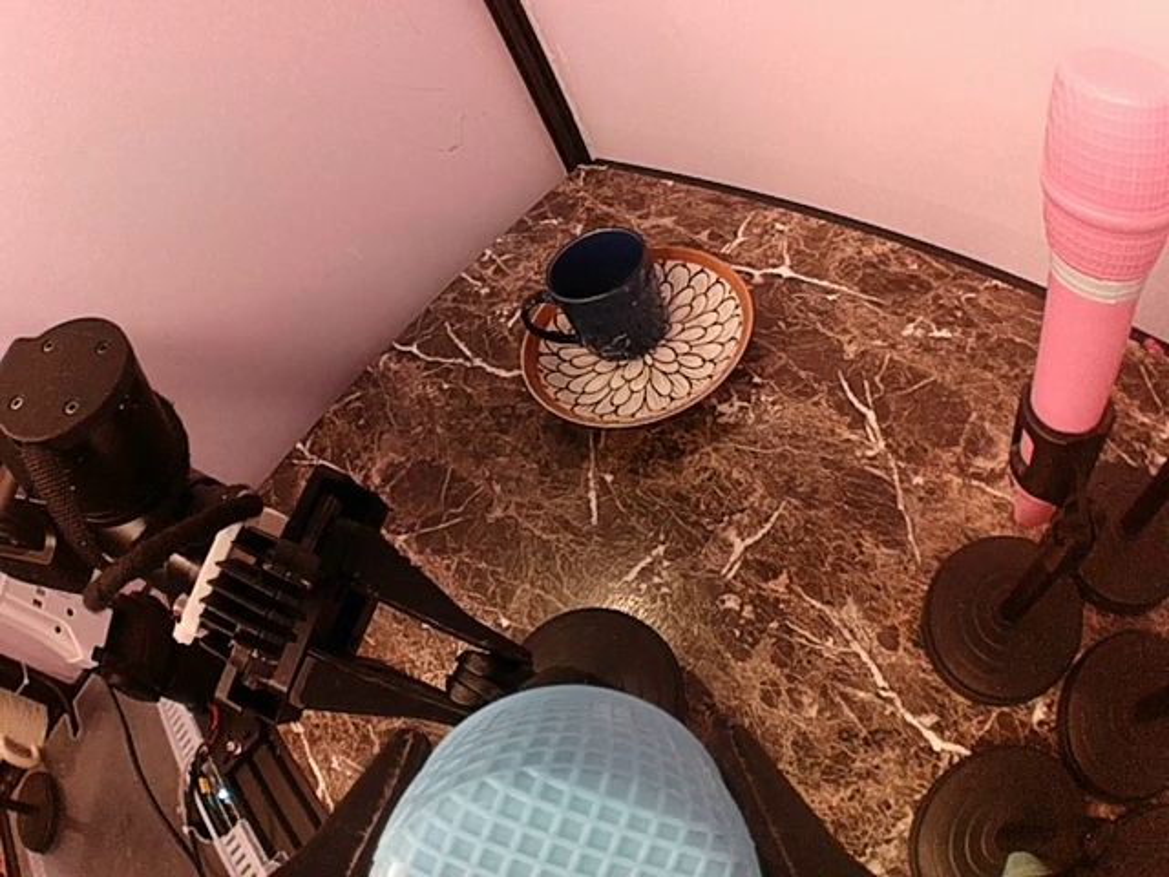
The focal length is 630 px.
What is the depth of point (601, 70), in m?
0.65
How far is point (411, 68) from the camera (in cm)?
61.6
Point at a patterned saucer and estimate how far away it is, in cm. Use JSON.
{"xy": [594, 391], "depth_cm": 53.6}
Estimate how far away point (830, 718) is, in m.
0.34
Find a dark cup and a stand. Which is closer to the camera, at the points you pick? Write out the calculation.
Dark cup: at (627, 300), depth ≈ 48.5 cm
Stand: at (1009, 799), depth ≈ 25.3 cm
Compare the depths: 25.3 < 48.5
Closer: stand
